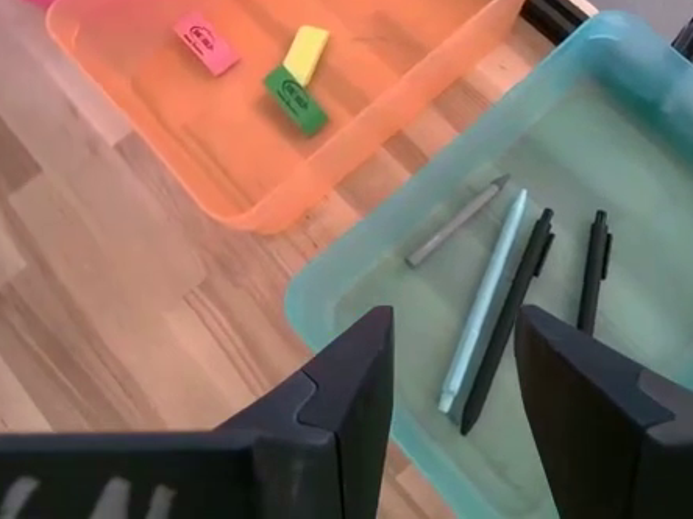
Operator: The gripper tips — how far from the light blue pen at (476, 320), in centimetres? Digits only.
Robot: 20.3
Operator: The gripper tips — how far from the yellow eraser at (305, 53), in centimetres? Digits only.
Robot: 29.8
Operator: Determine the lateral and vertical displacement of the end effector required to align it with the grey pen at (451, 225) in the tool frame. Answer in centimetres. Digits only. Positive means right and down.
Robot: 1.4, 4.9
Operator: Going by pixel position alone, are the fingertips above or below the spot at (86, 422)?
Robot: above
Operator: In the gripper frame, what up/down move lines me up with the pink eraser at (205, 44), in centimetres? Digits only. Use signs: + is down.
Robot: -6.1
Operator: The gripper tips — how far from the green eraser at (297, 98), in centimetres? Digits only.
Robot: 27.0
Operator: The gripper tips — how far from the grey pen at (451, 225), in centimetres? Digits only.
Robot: 21.7
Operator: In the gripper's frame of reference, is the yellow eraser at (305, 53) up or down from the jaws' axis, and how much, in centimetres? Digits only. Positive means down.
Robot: -5.4
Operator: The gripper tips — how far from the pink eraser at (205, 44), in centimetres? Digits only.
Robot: 33.3
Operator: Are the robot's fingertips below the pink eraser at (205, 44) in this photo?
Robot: yes
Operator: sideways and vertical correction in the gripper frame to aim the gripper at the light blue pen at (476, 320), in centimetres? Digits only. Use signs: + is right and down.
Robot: 2.8, 9.8
